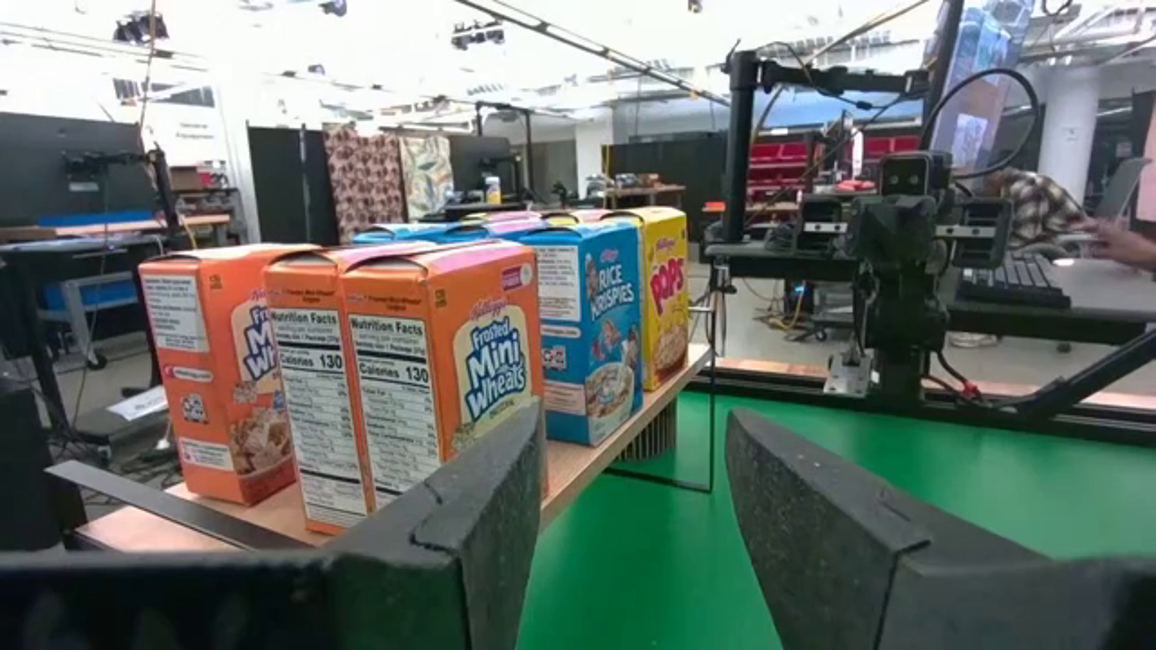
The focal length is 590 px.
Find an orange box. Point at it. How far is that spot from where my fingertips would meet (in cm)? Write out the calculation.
Where the fingertips would meet: pixel (637, 432), depth ~ 11.0 cm
Orange box: pixel (443, 360), depth ~ 20.9 cm
Forward = object depth - fingertip depth = 20.9 - 11.0 = 9.9 cm
Right of the fingertips ~ -6.0 cm
Down from the fingertips ~ -0.8 cm
Distance = sqrt(forward**2 + right**2 + down**2) = sqrt(9.9**2 + (-6.0)**2 + (-0.8)**2) = 11.6 cm
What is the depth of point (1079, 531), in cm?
47.1
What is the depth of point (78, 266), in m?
2.668
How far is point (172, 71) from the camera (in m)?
4.562
